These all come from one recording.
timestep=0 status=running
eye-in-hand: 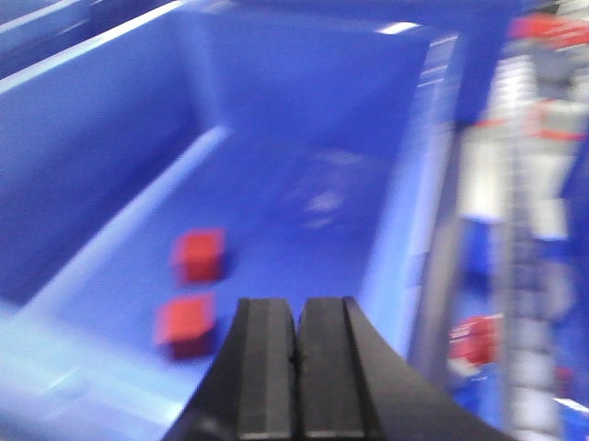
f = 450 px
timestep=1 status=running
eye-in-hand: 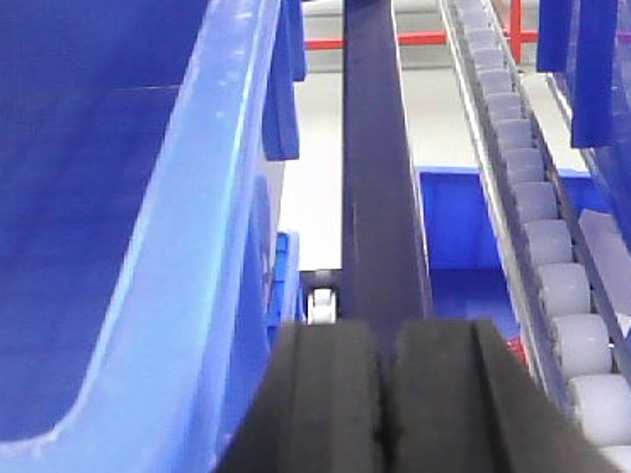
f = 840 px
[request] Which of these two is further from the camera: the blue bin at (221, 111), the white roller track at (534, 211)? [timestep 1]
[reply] white roller track
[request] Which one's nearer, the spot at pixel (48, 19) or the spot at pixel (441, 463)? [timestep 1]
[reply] spot at pixel (441, 463)
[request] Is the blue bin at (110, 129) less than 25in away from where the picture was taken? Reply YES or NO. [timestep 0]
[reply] YES.
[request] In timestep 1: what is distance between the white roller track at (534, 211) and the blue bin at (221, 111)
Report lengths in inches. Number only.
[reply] 12.4
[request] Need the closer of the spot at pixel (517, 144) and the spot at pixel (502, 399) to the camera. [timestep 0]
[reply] spot at pixel (502, 399)
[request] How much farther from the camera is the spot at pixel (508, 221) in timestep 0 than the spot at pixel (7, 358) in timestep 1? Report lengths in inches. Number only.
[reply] 6.3
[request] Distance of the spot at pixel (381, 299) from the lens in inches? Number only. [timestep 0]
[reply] 8.4
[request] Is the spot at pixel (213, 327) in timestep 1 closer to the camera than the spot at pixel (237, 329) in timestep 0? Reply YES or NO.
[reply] NO.
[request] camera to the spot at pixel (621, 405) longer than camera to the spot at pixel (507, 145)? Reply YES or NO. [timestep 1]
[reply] NO.
